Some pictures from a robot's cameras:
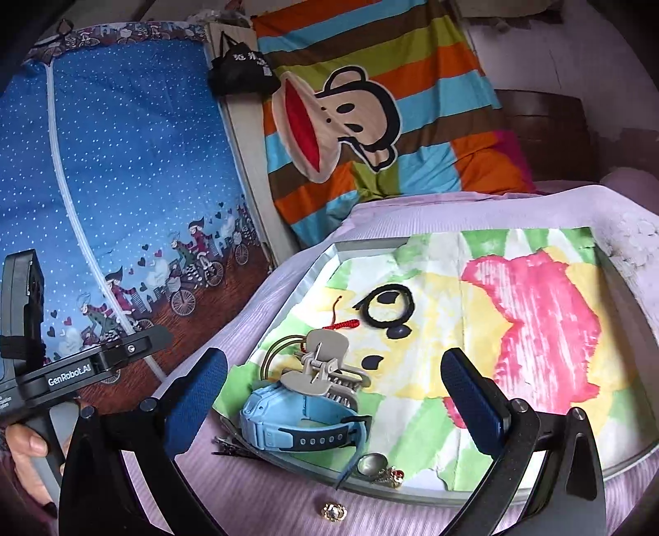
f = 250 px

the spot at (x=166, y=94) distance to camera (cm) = 61.2
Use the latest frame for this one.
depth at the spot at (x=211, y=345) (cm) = 24.9
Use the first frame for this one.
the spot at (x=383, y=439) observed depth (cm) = 14.1
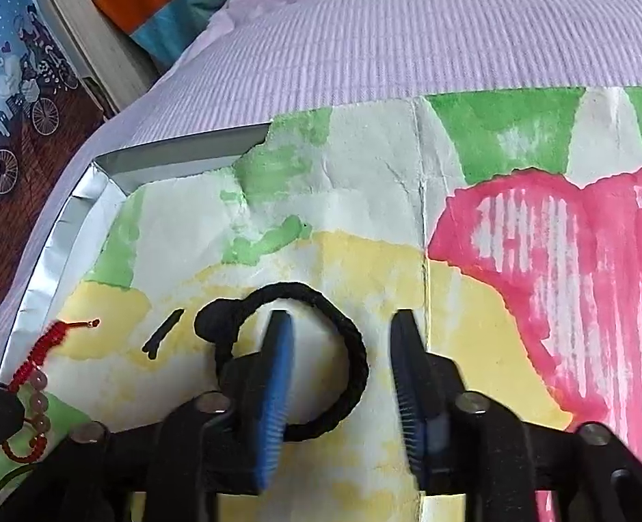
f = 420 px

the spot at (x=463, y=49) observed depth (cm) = 17.5
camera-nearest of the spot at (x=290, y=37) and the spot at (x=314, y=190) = spot at (x=314, y=190)
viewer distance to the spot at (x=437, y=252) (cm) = 14.1
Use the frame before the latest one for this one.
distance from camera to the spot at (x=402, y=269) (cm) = 27.8
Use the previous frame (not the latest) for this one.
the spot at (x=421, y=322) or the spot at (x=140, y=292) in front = spot at (x=421, y=322)
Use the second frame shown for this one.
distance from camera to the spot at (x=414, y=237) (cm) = 14.5
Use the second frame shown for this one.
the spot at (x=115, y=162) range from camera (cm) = 18.3
